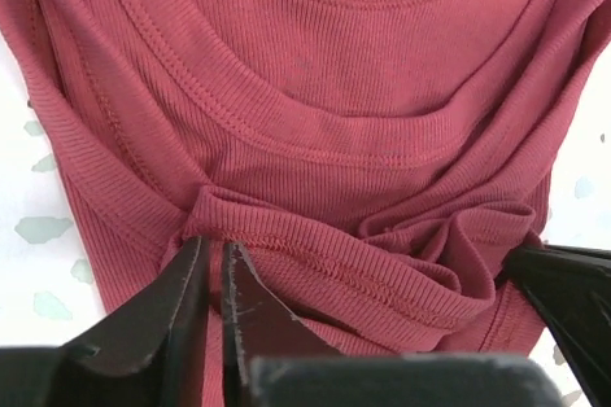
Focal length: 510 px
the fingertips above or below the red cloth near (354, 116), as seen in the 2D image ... Below.
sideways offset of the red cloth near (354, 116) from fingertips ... Right by 0.051 metres.
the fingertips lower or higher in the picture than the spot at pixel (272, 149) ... Lower.
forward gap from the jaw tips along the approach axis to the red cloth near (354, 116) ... 0.060 metres.
